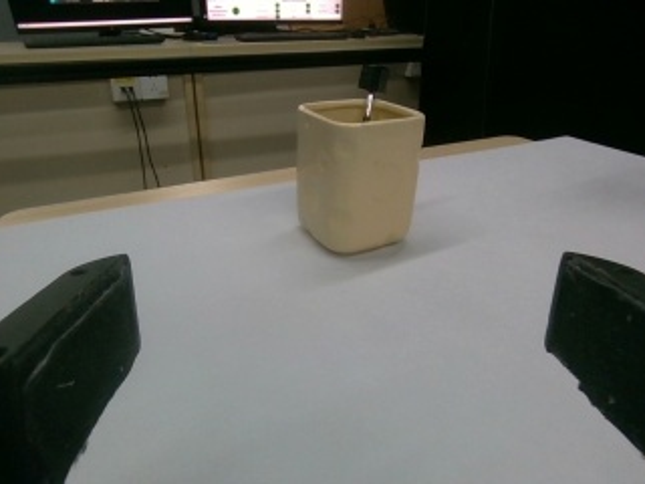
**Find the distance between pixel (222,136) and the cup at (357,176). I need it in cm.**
Just about 136 centimetres.

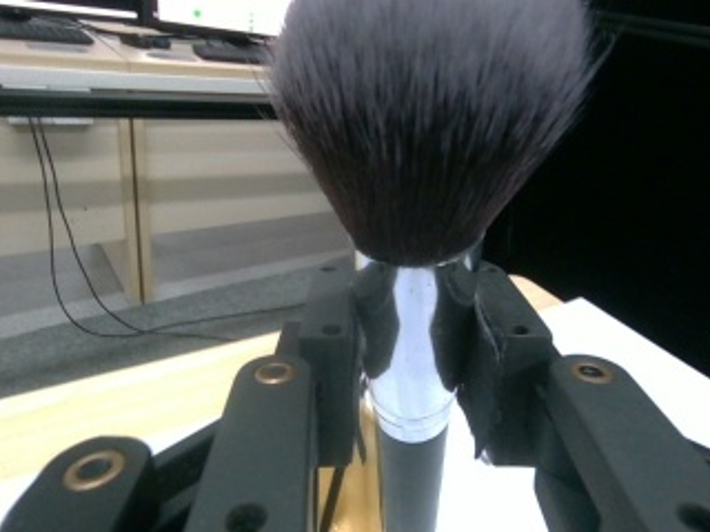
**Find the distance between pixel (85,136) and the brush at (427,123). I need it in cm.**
Just about 136 centimetres.

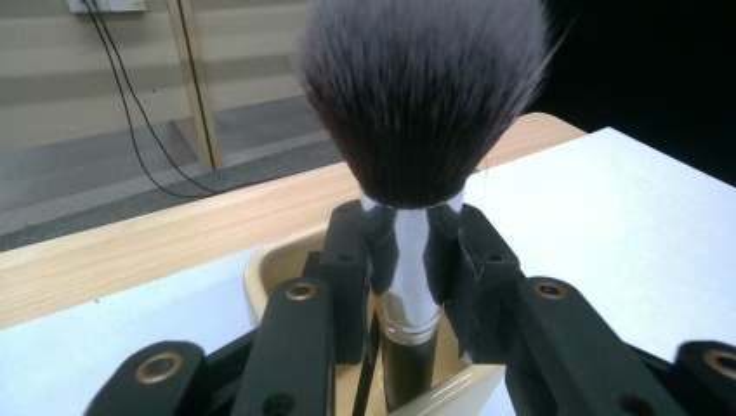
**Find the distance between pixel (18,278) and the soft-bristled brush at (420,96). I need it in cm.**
Just about 34 centimetres.

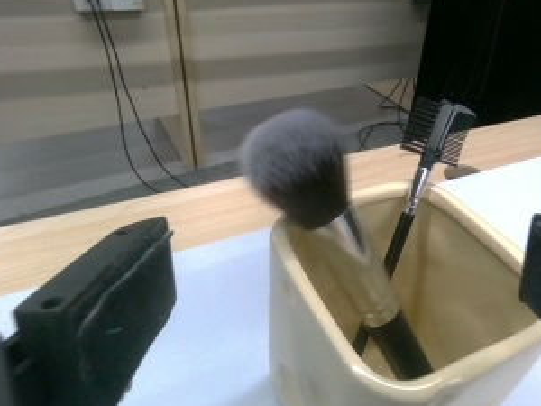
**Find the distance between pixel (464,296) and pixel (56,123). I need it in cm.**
Just about 132 centimetres.

